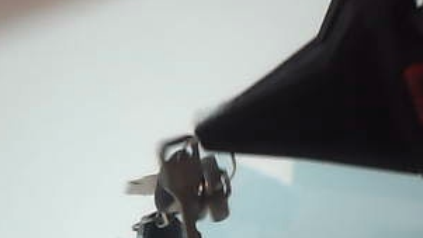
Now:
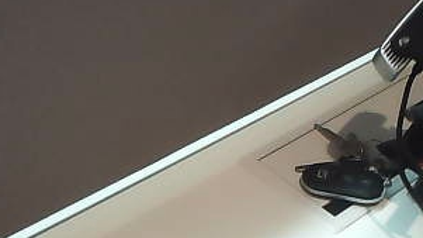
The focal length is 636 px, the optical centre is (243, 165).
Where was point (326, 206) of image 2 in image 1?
out of view
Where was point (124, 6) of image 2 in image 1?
out of view
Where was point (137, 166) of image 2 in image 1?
out of view
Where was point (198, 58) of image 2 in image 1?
out of view
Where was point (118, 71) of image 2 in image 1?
out of view
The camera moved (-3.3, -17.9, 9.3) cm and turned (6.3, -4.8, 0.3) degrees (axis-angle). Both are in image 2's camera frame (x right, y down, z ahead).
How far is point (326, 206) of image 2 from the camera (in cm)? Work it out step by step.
Same point in image 1: out of view, so can't triangulate
Depth by eye: about 52.0 cm
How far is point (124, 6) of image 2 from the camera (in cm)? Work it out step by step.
Same point in image 1: out of view, so can't triangulate
Depth by eye: about 42.6 cm
